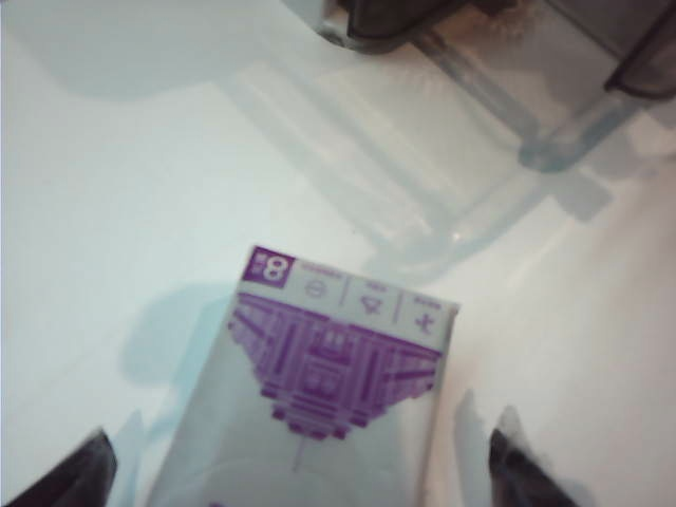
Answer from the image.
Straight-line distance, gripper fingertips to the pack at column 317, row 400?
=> 1.0 cm
